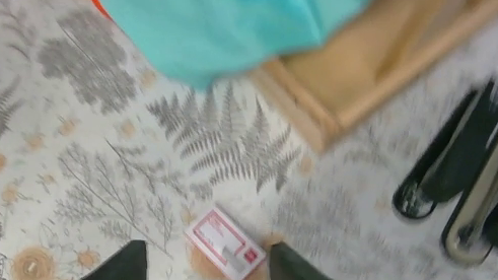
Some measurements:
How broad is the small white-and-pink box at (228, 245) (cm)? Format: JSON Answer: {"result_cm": 4.0}
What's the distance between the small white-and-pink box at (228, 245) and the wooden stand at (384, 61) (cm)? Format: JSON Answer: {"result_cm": 22.3}
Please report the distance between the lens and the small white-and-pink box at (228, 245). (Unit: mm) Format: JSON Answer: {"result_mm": 395}
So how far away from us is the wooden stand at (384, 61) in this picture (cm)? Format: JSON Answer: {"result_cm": 40.4}
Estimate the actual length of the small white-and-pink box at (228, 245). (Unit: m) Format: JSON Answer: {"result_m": 0.069}
